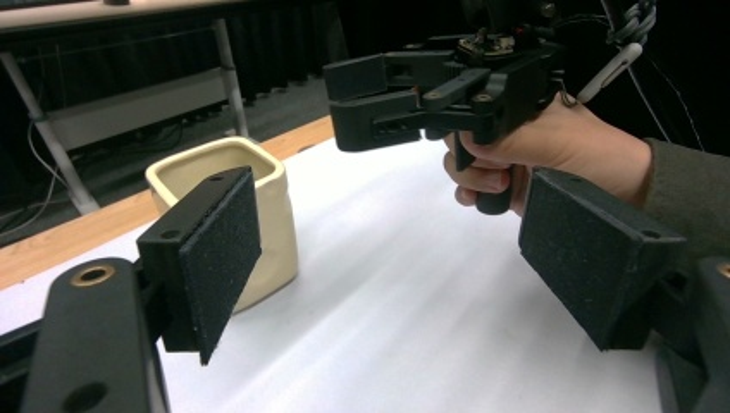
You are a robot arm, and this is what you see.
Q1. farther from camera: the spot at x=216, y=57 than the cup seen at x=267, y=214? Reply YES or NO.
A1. YES

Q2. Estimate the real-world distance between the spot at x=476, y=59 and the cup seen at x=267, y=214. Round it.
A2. 17 cm

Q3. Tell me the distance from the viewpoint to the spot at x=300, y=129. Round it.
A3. 60 cm

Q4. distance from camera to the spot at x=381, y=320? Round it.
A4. 29 cm

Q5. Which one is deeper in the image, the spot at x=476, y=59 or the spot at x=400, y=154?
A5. the spot at x=400, y=154

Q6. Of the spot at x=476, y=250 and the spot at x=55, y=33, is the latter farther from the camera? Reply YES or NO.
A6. YES

